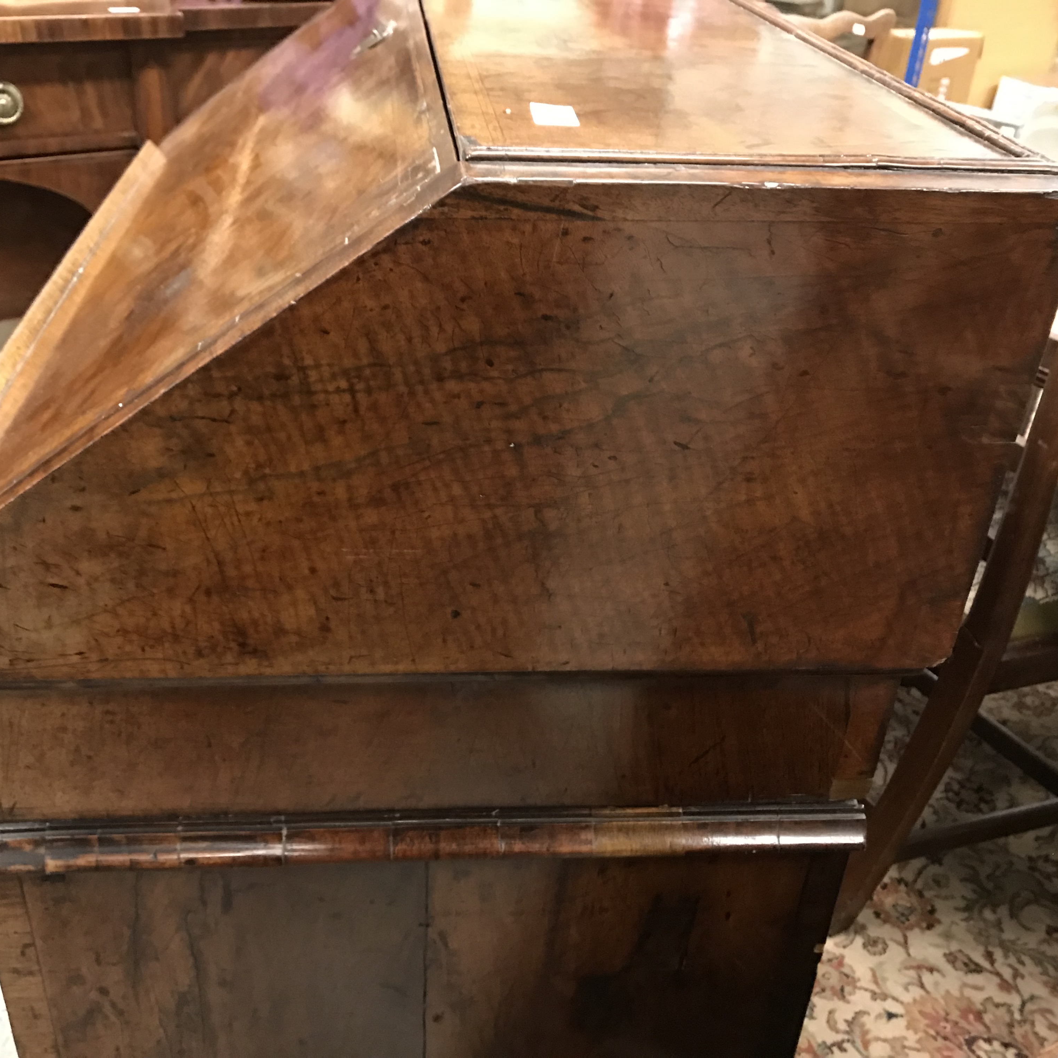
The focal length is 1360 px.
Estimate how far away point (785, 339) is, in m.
0.767
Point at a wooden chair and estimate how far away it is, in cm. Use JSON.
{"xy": [1054, 614], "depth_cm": 134.5}
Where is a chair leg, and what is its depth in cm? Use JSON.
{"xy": [914, 776], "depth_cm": 133.3}
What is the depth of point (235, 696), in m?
0.851
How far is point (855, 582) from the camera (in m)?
0.832
